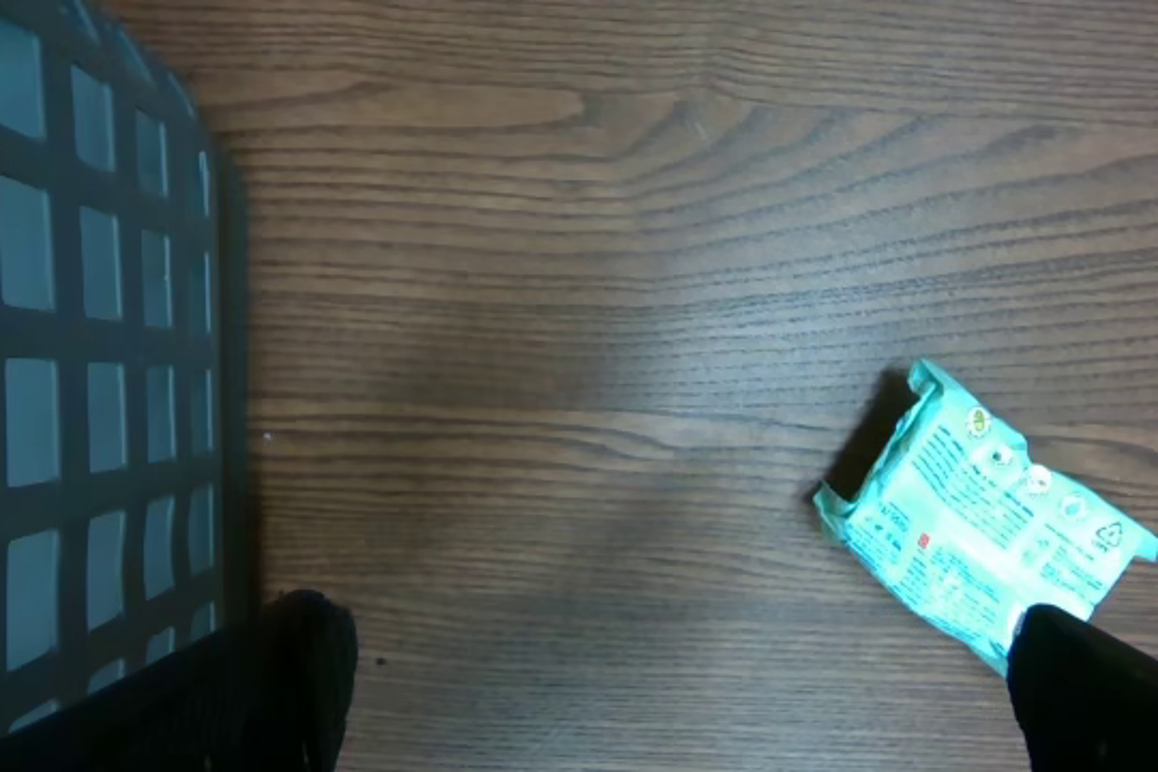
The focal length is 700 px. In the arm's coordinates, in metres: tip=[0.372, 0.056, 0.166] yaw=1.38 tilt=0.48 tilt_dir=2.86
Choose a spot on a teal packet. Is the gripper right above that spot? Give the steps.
Teal packet: pixel (981, 535)
Spot straight below the gripper: (651, 487)
Offset right in the image ≈ 0.119 m
Offset up in the image ≈ -0.014 m
Image right, in the arm's axes = (cos(yaw), sin(yaw)) = (cos(1.38), sin(1.38)) = (0.190, 0.982)
Image up, in the arm's axes = (-sin(yaw), cos(yaw)) = (-0.982, 0.190)
Move = offset right × image right + offset up × image up = 0.119 × (0.190, 0.982) + (-0.014) × (-0.982, 0.190) = (0.036, 0.114) m
Goal = tip + move = (0.372, 0.056) + (0.036, 0.114) = (0.408, 0.170) m
Distance to move = √(0.036² + 0.114²) = 0.120 m
Lined up (within 0.02 m)? 0.120 ≥ 0.02, so no
